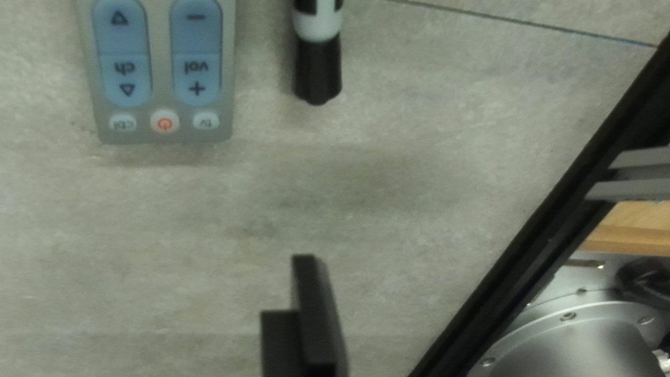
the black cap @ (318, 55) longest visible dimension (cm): 2.2
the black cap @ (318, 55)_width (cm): 1.6
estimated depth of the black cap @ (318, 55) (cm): 22.1
